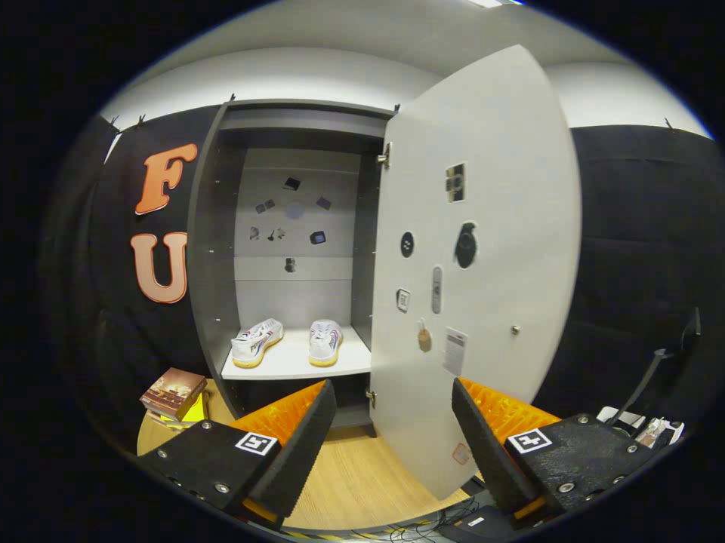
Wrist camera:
distance from camera to the point at (x=220, y=225) (millimetres) = 518
the grey shoe cabinet at (x=212, y=249) → the white shelf at (x=291, y=366) length (millimetres) = 348
the point at (x=369, y=357) observed depth (millimetres) = 579
the white shelf at (x=291, y=366) z-depth (millimetres) = 516
viewer distance to the grey shoe cabinet at (x=212, y=249) (millimetres) = 475
